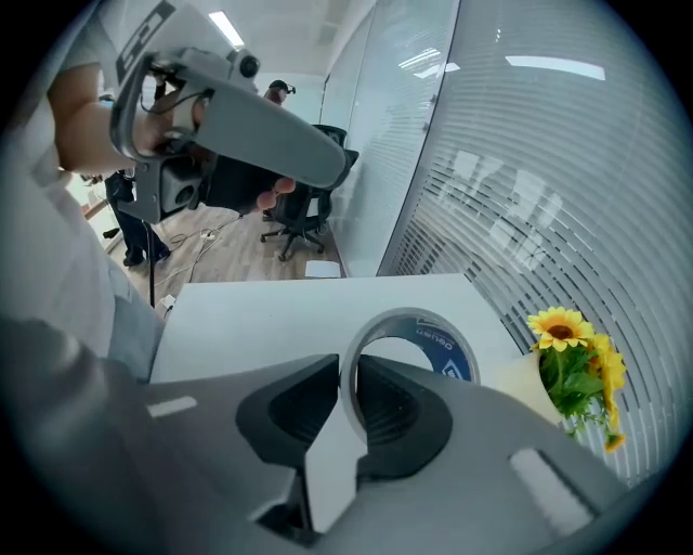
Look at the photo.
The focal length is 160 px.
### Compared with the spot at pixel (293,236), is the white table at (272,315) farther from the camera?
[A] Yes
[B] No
B

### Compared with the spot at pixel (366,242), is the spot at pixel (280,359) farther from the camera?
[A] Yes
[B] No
B

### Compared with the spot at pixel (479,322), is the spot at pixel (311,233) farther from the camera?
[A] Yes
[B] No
A

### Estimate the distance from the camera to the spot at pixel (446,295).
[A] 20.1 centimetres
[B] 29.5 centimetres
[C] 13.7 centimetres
B

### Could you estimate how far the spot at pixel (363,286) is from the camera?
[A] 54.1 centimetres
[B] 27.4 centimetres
B

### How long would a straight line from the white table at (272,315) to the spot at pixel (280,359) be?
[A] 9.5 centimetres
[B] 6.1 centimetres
B

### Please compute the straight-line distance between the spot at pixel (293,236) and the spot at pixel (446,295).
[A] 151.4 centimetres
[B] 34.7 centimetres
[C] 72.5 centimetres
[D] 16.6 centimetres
A

